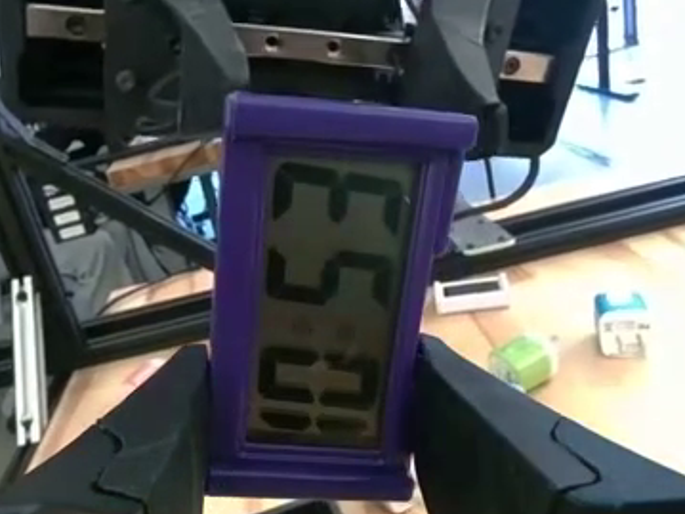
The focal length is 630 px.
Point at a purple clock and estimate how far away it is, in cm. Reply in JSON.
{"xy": [334, 295], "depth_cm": 9.2}
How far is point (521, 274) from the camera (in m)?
0.567
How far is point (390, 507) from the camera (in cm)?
35.2
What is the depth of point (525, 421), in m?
0.075
